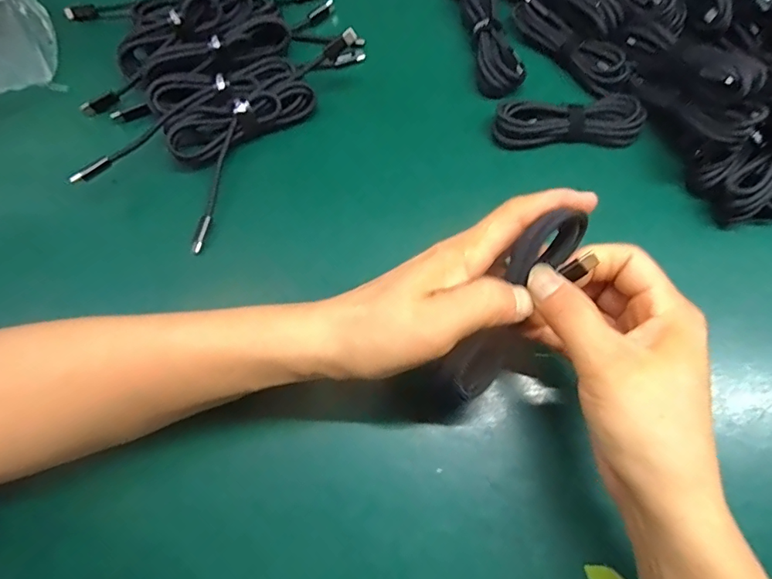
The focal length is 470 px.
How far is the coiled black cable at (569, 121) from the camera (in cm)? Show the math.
Opposite edges: (492, 123), (645, 122)
Physical size ≈ 11.5 cm
Size in the image = √((645 − 492)² + (123 − 122)²) = 153 px
Depth = focal length × physical size / size in the image = 470 × 11.5 / 153 = 35.3 cm
